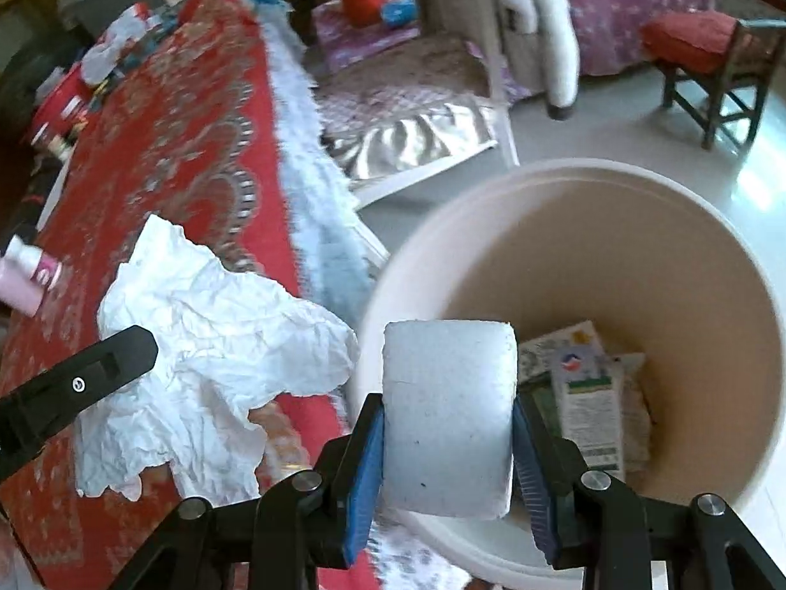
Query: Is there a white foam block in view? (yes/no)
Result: Yes
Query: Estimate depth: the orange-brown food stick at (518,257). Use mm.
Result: Not in this picture
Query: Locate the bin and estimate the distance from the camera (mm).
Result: (574,212), 279 millimeters
